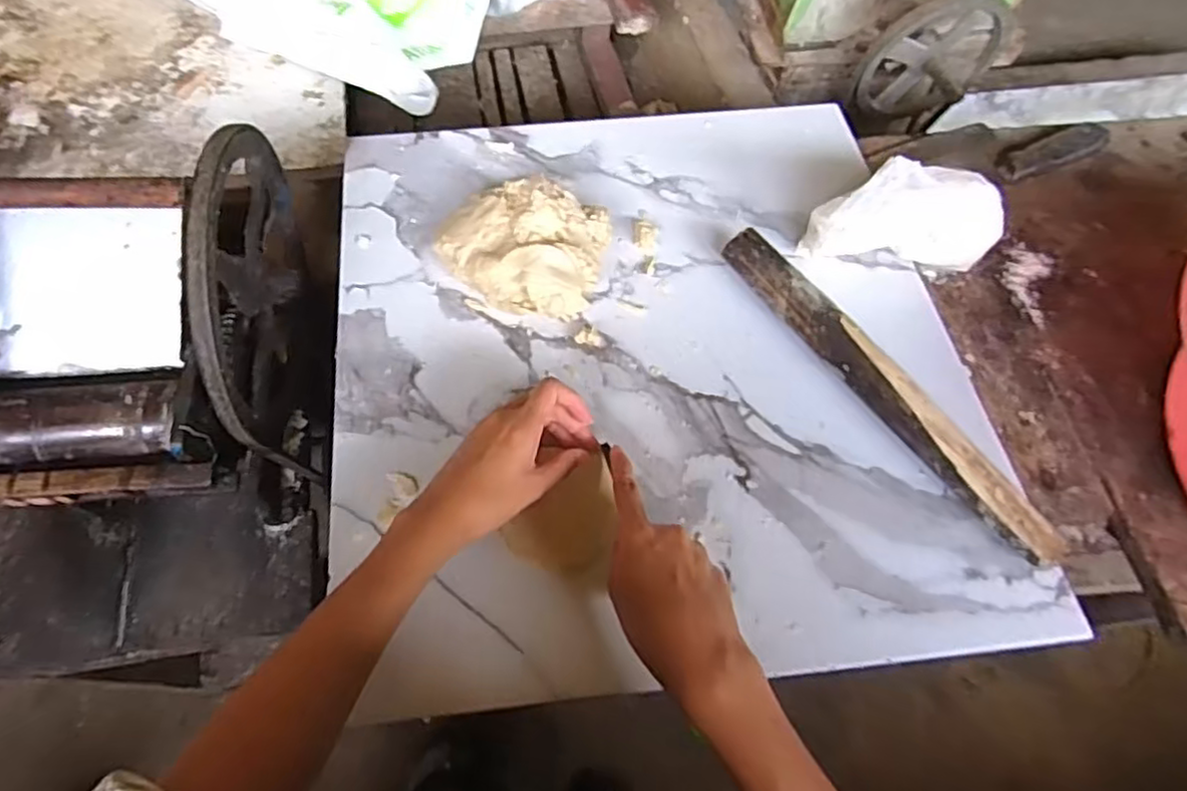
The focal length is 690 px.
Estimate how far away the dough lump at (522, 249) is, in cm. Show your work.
Edge pixels: (432, 244), (610, 244)
Real size ≈ 14.5 cm
Apparent size = 610 - 432 = 178 px
Distance = focal length × real size / apparent size = 690 × 14.5 / 178 = 56.2 cm
